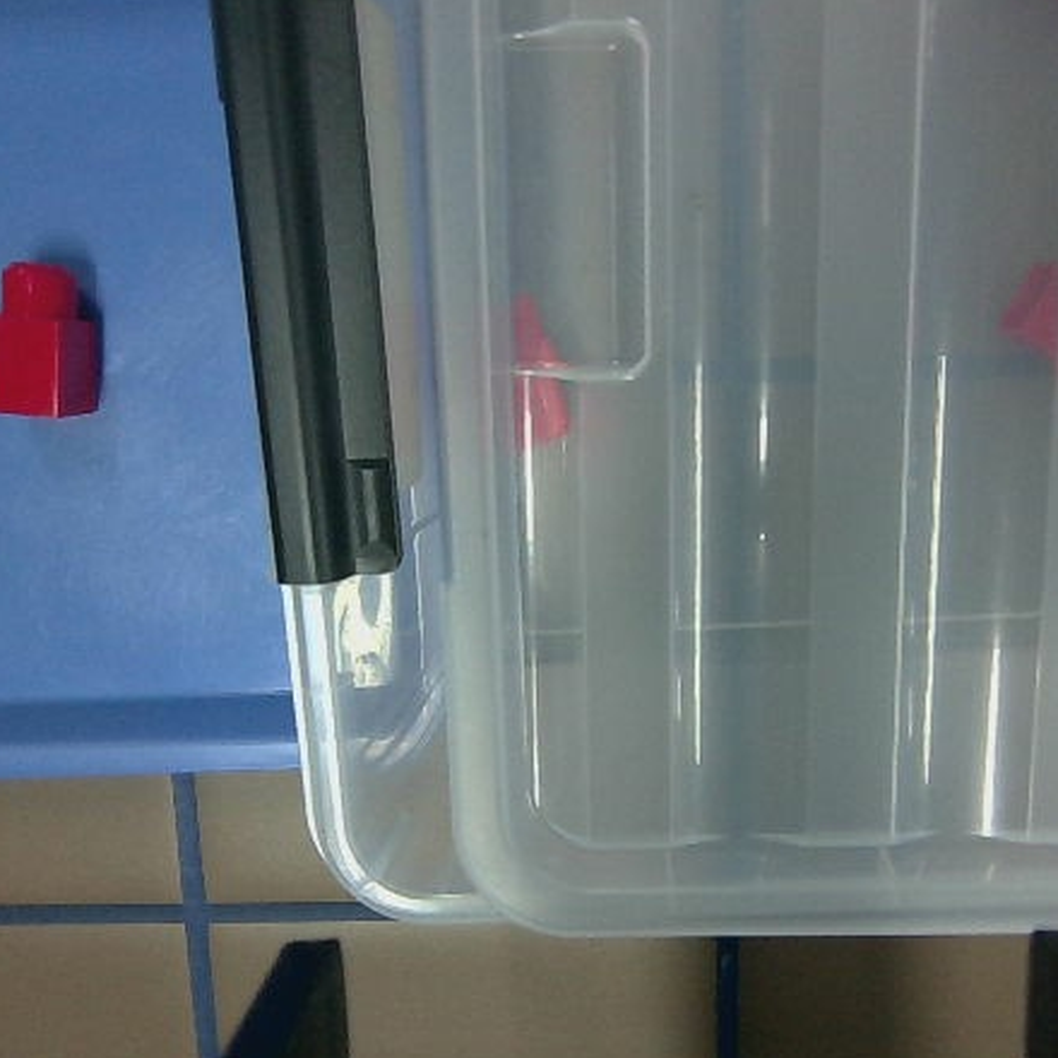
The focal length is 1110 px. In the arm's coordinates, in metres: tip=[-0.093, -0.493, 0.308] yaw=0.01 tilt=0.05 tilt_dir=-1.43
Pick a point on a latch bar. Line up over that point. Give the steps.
Latch bar: at (311, 289)
Where the gripper would land: (623, 577)
Gap right in the picture ~ -0.080 m
Gap up in the picture ~ 0.105 m
Picture right, in the arm's axes = (cos(yaw), sin(yaw)) = (cos(0.01), sin(0.01)) = (1.000, 0.010)
Picture up, in the arm's axes = (-sin(yaw), cos(yaw)) = (-0.010, 1.000)
Move = gap right * picture right + gap up * picture up = -0.080 * (1.000, 0.010) + 0.105 * (-0.010, 1.000) = (-0.081, 0.104) m
Goal = tip + move = (-0.093, -0.493) + (-0.081, 0.104) = (-0.174, -0.389) m
Length of the move = sqrt((-0.081)**2 + 0.104**2) = 0.132 m
Lined up to begin with (within 0.02 m)? 0.132 >= 0.02, so no
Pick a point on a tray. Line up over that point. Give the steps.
Tray: at (34, 650)
Where the gripper would land: (623, 577)
Gap right in the picture ~ -0.249 m
Gap up in the picture ~ -0.027 m
Picture right, in the arm's axes = (cos(yaw), sin(yaw)) = (cos(0.01), sin(0.01)) = (1.000, 0.010)
Picture up, in the arm's axes = (-sin(yaw), cos(yaw)) = (-0.010, 1.000)
Move = gap right * picture right + gap up * picture up = -0.249 * (1.000, 0.010) + (-0.027) * (-0.010, 1.000) = (-0.249, -0.029) m
Goal = tip + move = (-0.093, -0.493) + (-0.249, -0.029) = (-0.342, -0.522) m
Length of the move = sqrt((-0.249)**2 + (-0.029)**2) = 0.251 m
Lined up to begin with (within 0.02 m)? 0.251 >= 0.02, so no
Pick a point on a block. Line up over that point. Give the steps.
Block: at (39, 349)
Where the gripper would land: (623, 577)
Gap right in the picture ~ -0.218 m
Gap up in the picture ~ 0.097 m
Picture right, in the arm's axes = (cos(yaw), sin(yaw)) = (cos(0.01), sin(0.01)) = (1.000, 0.010)
Picture up, in the arm's axes = (-sin(yaw), cos(yaw)) = (-0.010, 1.000)
Move = gap right * picture right + gap up * picture up = -0.218 * (1.000, 0.010) + 0.097 * (-0.010, 1.000) = (-0.219, 0.095) m
Goal = tip + move = (-0.093, -0.493) + (-0.219, 0.095) = (-0.312, -0.398) m
Length of the move = sqrt((-0.219)**2 + 0.095**2) = 0.239 m
Lined up to begin with (within 0.02 m)? 0.239 >= 0.02, so no
